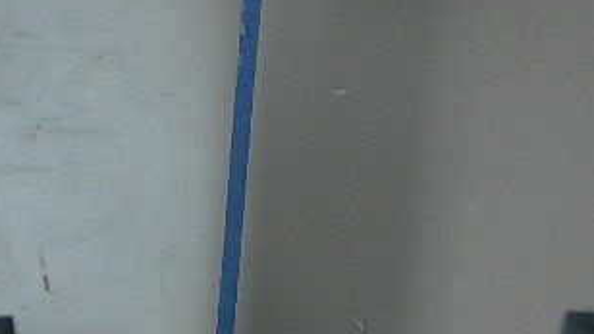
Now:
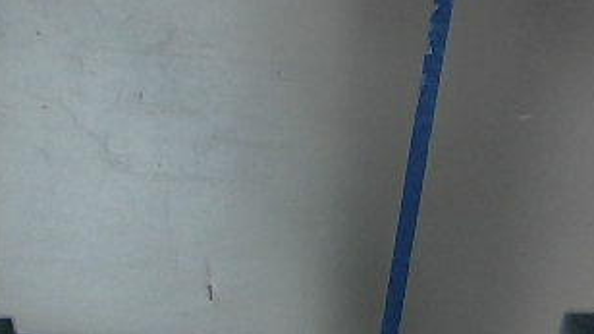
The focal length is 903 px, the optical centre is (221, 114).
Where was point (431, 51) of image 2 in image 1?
[245, 30]
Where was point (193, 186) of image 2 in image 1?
[21, 177]
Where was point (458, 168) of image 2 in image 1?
[280, 146]
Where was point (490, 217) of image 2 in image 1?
[316, 192]
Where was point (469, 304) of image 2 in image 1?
[303, 279]
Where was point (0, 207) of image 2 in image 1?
out of view
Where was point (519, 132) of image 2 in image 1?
[337, 106]
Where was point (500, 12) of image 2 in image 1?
out of view
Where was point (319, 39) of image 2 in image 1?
[134, 23]
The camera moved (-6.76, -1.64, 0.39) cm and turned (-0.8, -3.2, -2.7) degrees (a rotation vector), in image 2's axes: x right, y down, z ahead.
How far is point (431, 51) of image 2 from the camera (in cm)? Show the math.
Match in image 1: (245, 30)
Lens distortion: small
With the camera's turn undone = (245, 30) rotated by (0.8, 3.2, 2.7) degrees = (300, 19)
Parallax in x = 300 - 431 = -131 px
Pixels from centre = 300 - 221 = 79 px
Depth = (focal length × move right - pixels from centre × move ahead) / parallax = (903 × (-6.76) - 79 × 0.39) / (-131) = (-6104.28 - 30.81) / (-131) = -6135.09 / (-131) = 46.8 cm
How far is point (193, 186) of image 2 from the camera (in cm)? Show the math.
Match in image 1: (21, 177)
Lens distortion: small
With the camera's turn undone = (21, 177) rotated by (0.8, 3.2, 2.7) degrees = (71, 156)
Parallax in x = 71 - 193 = -122 px
Pixels from centre = 71 - 221 = -150 px
Depth = (focal length × move right - pixels from centre × move ahead) / parallax = (903 × (-6.76) - (-150) × 0.39) / (-122) = (-6104.28 - (-58.5)) / (-122) = -6045.78 / (-122) = 49.6 cm
